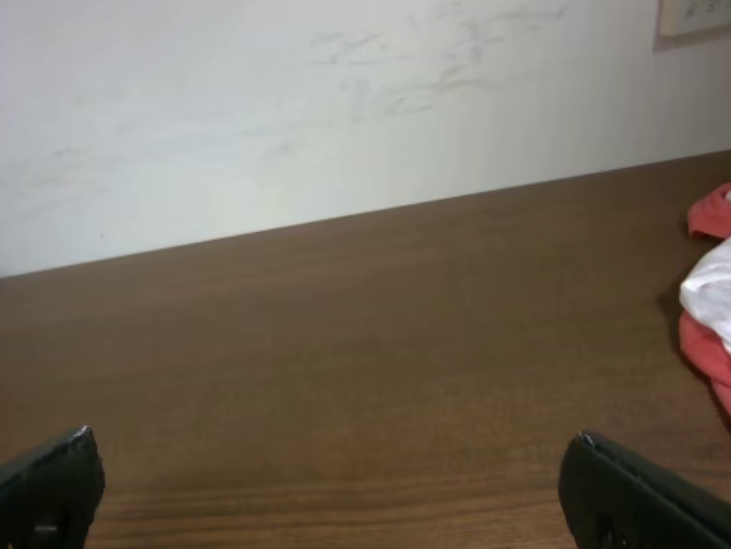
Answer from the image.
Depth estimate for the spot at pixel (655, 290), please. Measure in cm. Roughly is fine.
40 cm.

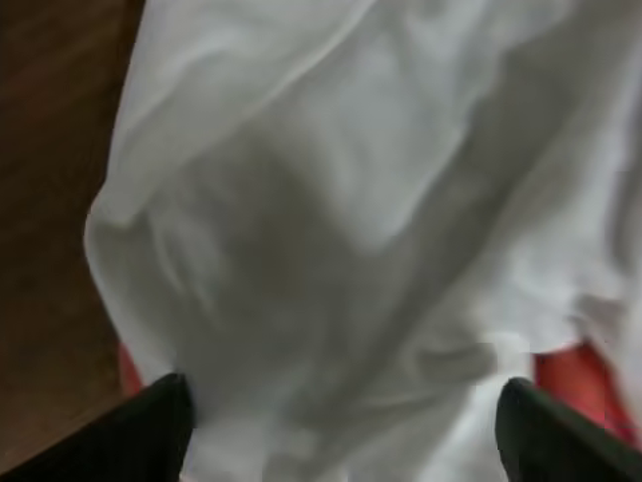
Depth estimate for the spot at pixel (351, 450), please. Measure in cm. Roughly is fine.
12 cm.

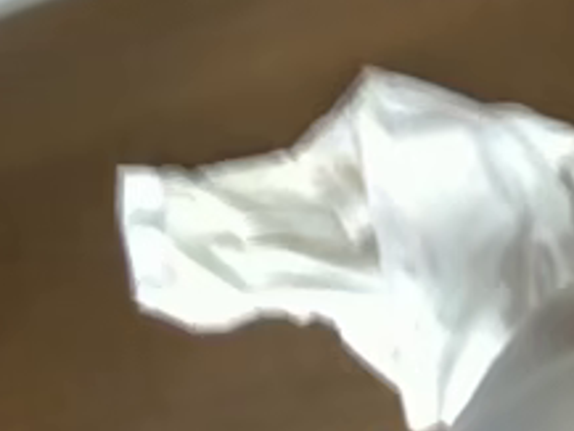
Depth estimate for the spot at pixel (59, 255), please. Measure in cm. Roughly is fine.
70 cm.

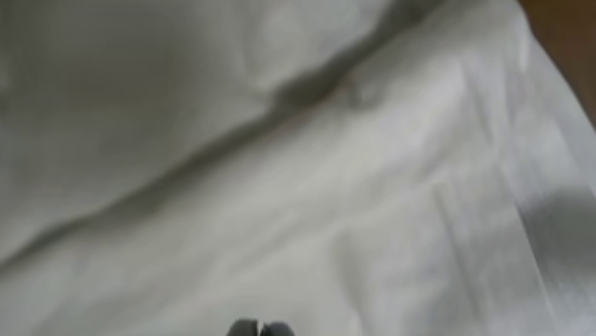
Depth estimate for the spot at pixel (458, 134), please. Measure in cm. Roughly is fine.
16 cm.

